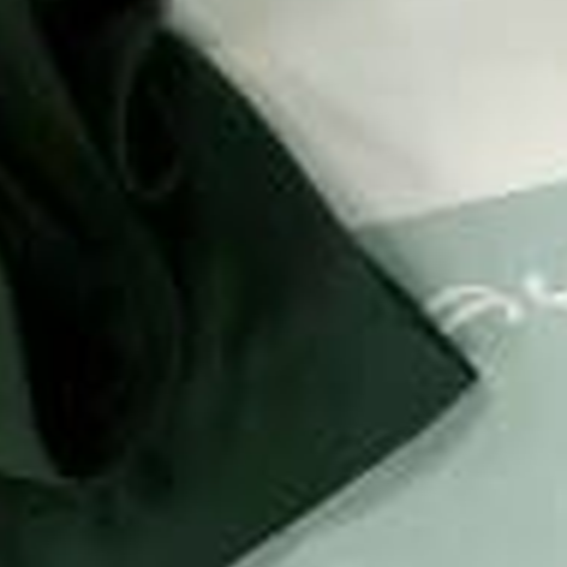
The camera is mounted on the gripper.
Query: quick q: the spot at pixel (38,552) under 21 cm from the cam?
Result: no
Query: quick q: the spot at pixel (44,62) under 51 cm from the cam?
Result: yes
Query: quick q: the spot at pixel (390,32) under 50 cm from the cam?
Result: yes
